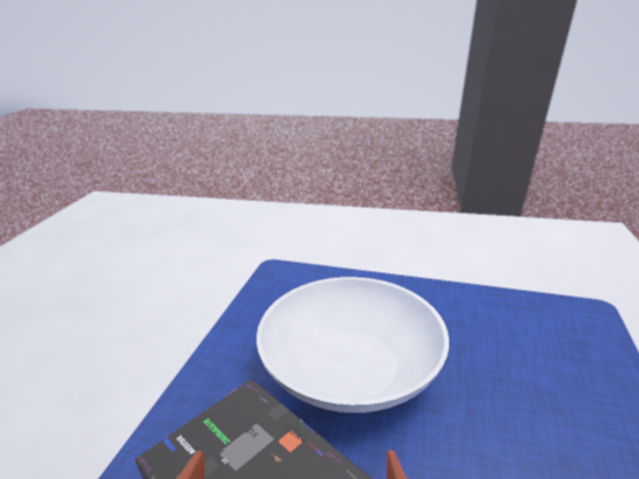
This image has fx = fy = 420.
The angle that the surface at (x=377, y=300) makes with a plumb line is 38 deg.
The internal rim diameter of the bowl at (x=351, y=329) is 10.8 cm.
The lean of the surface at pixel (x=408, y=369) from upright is 56 deg.
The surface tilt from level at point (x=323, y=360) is 0 deg.
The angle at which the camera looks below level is 28 deg.
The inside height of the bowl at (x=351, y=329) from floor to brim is 2.8 cm.
